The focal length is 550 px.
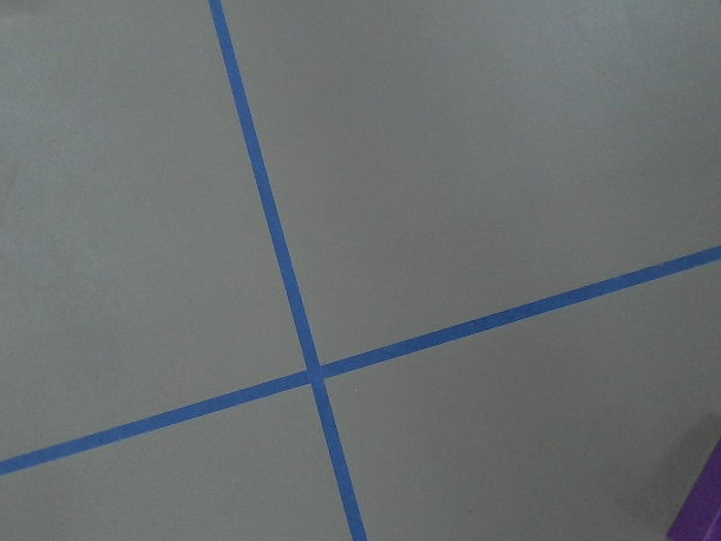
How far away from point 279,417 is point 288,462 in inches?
1.26

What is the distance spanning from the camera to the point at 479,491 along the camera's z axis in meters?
0.38

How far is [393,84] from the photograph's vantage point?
43.6cm

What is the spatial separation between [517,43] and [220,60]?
0.786 feet

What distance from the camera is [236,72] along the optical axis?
17.51 inches

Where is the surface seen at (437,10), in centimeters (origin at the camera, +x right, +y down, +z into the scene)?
(6.2, -21.1, 44.5)

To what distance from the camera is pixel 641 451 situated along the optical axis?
0.38 m

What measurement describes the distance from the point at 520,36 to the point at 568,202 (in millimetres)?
141

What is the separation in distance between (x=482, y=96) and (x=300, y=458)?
1.006 feet

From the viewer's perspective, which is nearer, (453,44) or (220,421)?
(220,421)

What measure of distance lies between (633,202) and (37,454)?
0.48 m

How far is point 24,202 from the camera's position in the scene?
17.13 inches

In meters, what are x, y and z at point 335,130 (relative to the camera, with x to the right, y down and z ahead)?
(-0.019, -0.110, 0.432)

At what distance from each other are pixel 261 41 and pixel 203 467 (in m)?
0.33

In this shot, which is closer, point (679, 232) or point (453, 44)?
point (679, 232)

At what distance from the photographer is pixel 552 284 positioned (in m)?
0.40

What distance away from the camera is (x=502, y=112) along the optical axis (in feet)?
1.40

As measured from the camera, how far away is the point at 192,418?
400 millimetres

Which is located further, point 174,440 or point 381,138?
point 381,138

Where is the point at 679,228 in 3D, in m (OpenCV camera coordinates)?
(0.237, -0.031, 0.406)

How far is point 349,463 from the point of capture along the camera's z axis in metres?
0.39
